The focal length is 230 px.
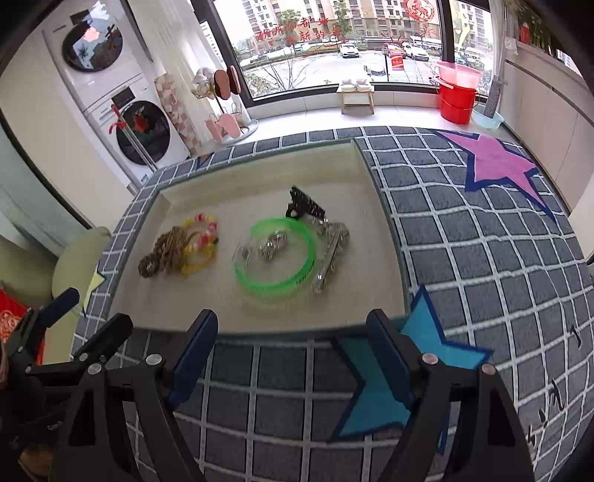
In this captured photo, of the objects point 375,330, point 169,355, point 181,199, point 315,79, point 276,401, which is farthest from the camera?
point 315,79

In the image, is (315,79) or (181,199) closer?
(181,199)

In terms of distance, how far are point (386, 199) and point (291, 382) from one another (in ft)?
0.639

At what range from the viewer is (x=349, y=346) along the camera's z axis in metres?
0.154

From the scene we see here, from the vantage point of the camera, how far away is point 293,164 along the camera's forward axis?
259 millimetres

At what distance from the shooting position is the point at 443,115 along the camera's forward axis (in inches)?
47.43

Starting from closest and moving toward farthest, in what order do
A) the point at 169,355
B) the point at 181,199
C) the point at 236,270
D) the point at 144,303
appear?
the point at 169,355 < the point at 236,270 < the point at 144,303 < the point at 181,199

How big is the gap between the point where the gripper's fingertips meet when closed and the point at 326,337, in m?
0.048

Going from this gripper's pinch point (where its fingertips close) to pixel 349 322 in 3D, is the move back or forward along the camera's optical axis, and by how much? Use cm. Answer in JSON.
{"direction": "forward", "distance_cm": 3.3}

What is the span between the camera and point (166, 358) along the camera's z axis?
70mm

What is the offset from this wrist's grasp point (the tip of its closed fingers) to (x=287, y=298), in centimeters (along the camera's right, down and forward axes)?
(-0.3, 0.1, 5.6)

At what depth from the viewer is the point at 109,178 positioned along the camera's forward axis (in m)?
0.767

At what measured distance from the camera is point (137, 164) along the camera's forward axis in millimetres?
1155

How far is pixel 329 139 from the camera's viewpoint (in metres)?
0.306

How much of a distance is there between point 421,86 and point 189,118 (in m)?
1.884

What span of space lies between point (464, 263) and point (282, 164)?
0.740 feet

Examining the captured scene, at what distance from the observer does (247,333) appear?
0.469 feet

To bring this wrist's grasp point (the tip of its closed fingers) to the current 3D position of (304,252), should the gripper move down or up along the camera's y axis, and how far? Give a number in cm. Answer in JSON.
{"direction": "up", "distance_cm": 3.7}

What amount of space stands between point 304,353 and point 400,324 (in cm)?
7.3

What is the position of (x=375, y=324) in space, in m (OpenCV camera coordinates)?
(0.040, 0.034, 0.100)

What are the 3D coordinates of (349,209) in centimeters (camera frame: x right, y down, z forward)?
(5.9, -4.4, 22.2)

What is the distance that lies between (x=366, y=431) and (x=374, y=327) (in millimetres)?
89

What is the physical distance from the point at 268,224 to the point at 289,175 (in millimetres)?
85

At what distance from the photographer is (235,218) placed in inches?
10.02

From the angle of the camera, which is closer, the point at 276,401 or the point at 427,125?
the point at 276,401

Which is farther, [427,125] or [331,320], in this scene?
[427,125]

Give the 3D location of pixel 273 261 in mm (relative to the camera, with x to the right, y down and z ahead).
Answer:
(-16, 7, 208)
